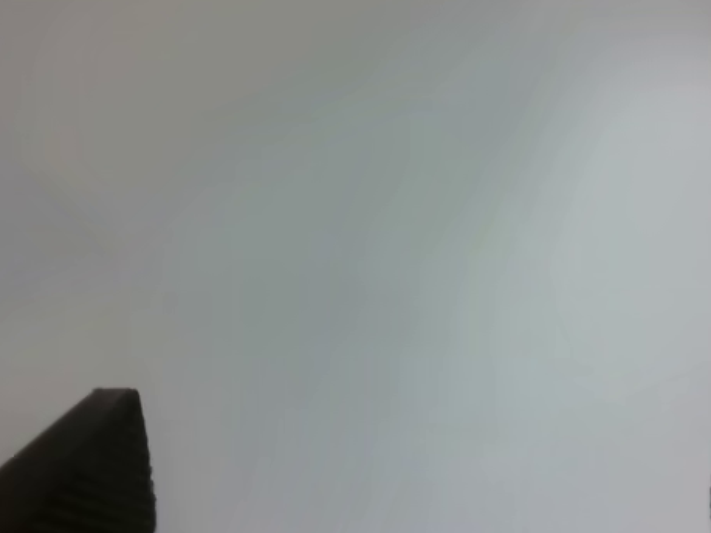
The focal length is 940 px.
[INFO] depth excess of the surface at column 654, row 239 over the surface at column 132, row 361: 8.1cm
[INFO] depth excess of the surface at column 273, row 172 over the surface at column 93, row 477: 31.2cm
[INFO] the surface at column 398, row 165 → the surface at column 273, row 172 length: 5.8cm
